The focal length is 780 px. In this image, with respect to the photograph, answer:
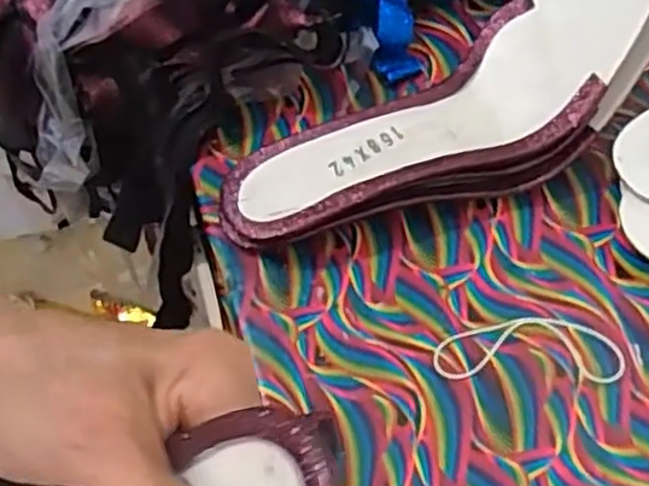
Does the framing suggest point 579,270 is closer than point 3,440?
No

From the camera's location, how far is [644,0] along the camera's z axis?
393mm

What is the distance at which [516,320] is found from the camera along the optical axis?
0.395m

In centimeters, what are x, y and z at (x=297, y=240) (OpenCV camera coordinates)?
(-1.5, -0.1, 40.6)

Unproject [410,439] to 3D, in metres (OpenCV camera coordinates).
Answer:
(0.040, 0.092, 0.366)

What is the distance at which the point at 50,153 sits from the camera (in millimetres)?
494

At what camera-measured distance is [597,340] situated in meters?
0.389

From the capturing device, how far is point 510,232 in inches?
16.54

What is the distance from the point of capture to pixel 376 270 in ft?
1.346

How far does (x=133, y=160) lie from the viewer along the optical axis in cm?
48.2

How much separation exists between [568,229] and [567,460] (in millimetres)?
125

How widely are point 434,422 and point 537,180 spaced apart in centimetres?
14.2

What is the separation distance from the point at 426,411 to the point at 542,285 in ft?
0.304

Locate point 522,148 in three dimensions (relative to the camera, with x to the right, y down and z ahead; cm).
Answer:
(10.2, -4.9, 40.7)

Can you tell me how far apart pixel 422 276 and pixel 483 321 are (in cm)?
3.8

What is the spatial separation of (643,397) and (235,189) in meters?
0.224

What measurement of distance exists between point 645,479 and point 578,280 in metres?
0.103

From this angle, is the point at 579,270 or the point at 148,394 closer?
the point at 148,394

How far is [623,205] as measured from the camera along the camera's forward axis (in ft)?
1.349

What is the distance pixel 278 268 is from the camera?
0.408m
